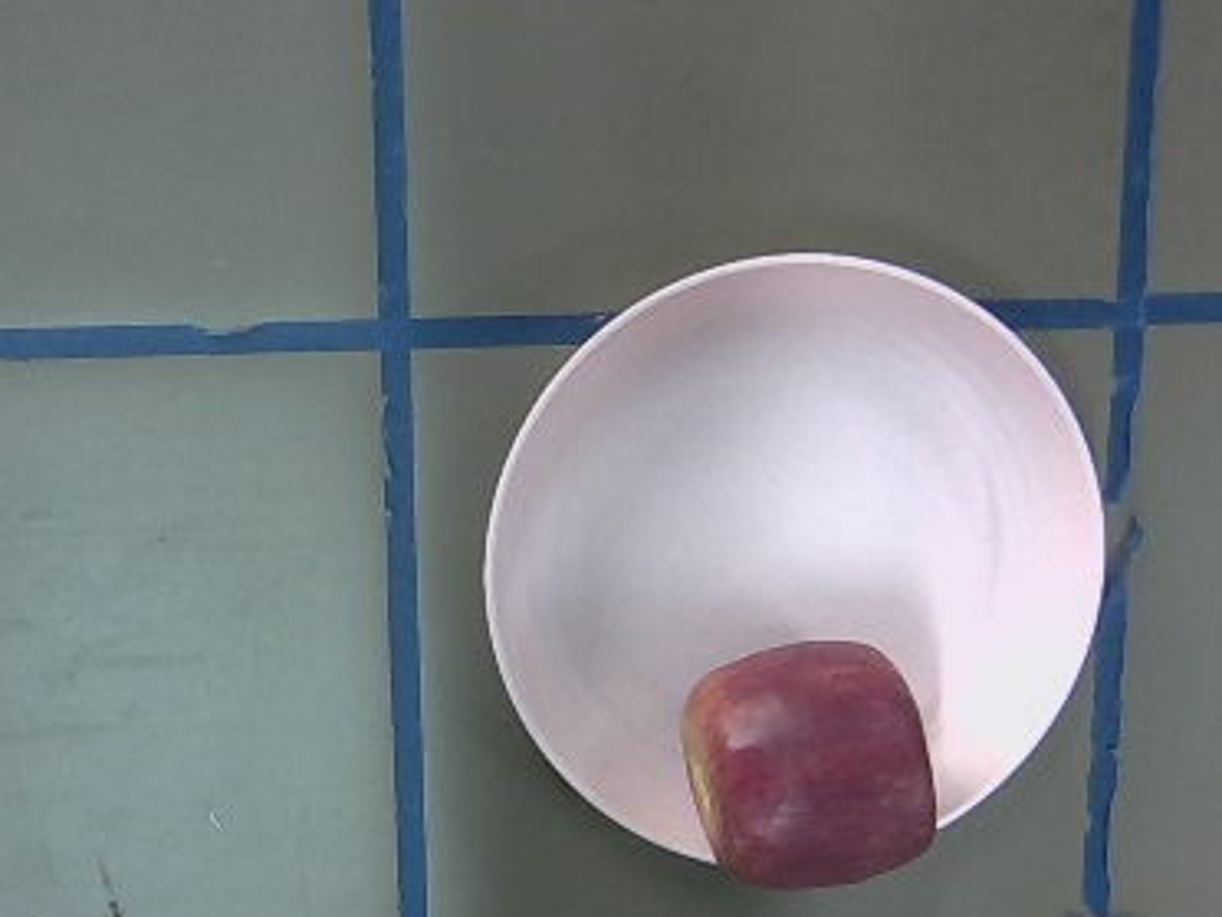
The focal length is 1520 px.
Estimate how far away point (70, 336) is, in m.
0.486
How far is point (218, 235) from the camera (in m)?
0.484
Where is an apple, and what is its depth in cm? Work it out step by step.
Location: (799, 734)
Endpoints: (782, 646), (835, 883)
Size in the image = √((835 - 782)² + (883 - 646)²) = 243 px
Actual size ≈ 7.4 cm
Depth = focal length · actual size / size in the image = 1520 · 7.4 / 243 = 46.3 cm
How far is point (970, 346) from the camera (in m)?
0.472
